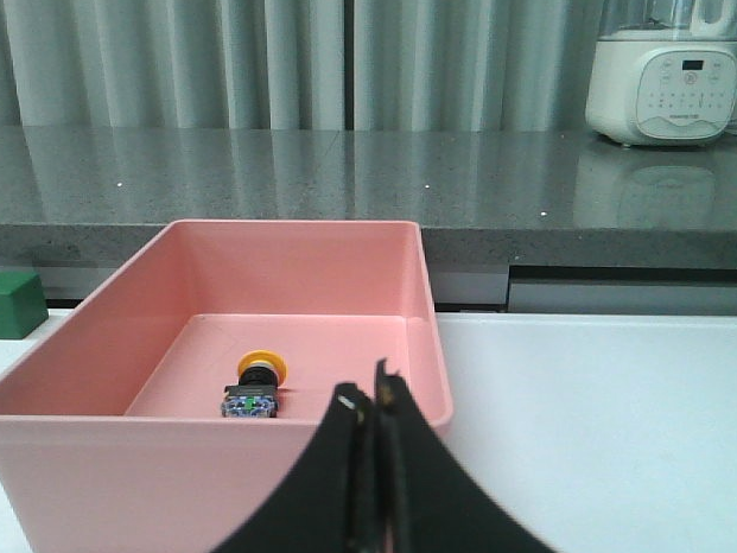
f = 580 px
For this image, determine the depth of the button located at (256,387). Measure in mm. Leave out the unit.
Answer: 421
Is distance camera to the white appliance located at (664,65) smaller than 1300 millimeters?
Answer: Yes
checking depth order, the spot at (52,56) or the pink bin located at (56,433) nearer the camera?
Answer: pink bin located at (56,433)
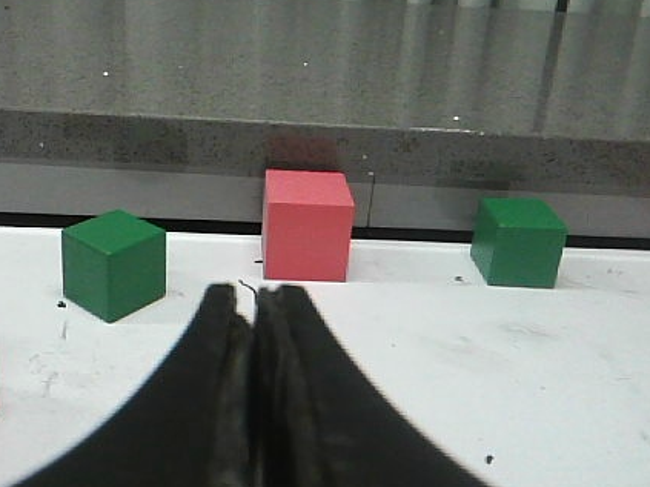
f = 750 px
For this image, determine the depth of the spot at (495,297). Measure in mm. Leave out the unit.
Answer: 547
Is distance camera to the green cube located at (112,263) smaller than 900 millimeters?
Answer: Yes
checking depth order, the spot at (242,185) or the spot at (640,394) nearer the camera?
Answer: spot at (640,394)
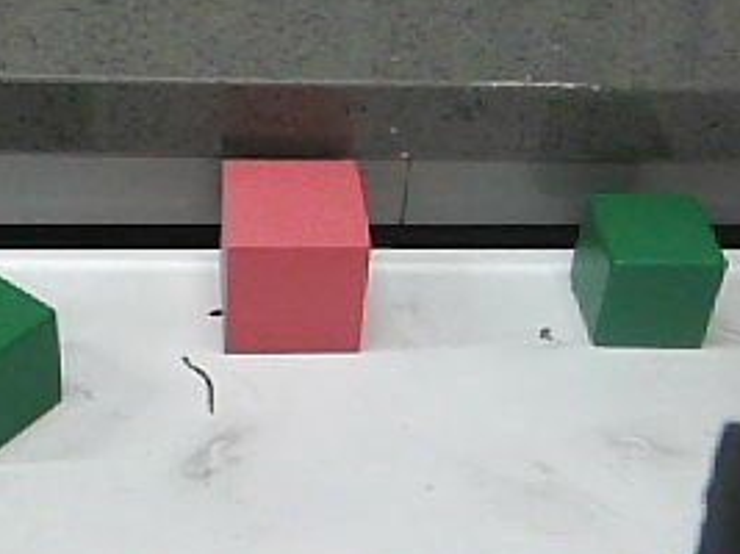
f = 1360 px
For this image, determine the depth of the spot at (591,336). Measure in mm. Leave out the unit.
Answer: 603
Is distance camera to the spot at (685,466) smaller than 400 millimeters?
Answer: No
checking depth order, the spot at (303,162) or the spot at (328,541) nearer the camera?
Answer: spot at (328,541)
